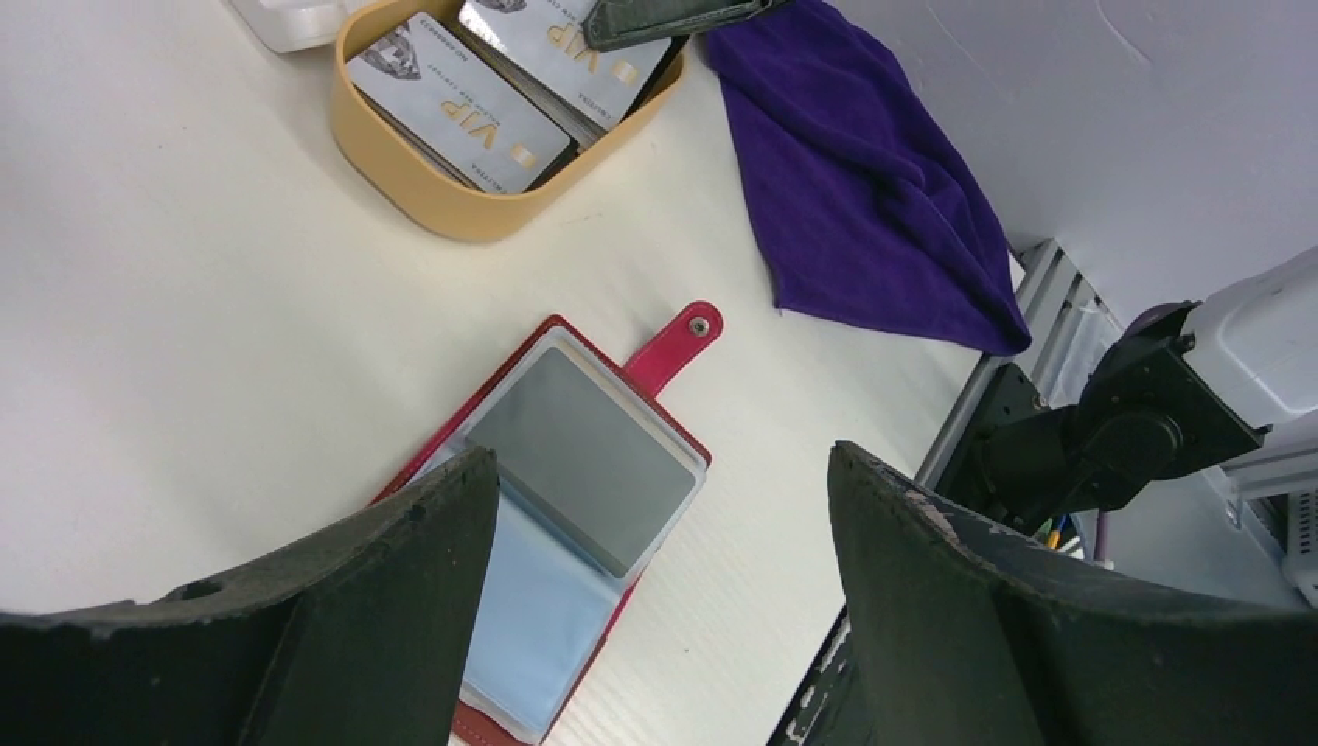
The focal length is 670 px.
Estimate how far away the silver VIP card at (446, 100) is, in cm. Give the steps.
True size ≈ 8.6 cm
Endpoints: (378, 41), (536, 179)
Apparent size = sqrt((536 - 378)^2 + (179 - 41)^2) = 210 px
Depth = focal length * true size / apparent size = 670 * 8.6 / 210 = 27.4 cm
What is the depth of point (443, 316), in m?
0.286
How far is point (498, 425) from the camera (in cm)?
26.4
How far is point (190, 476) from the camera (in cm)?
21.9
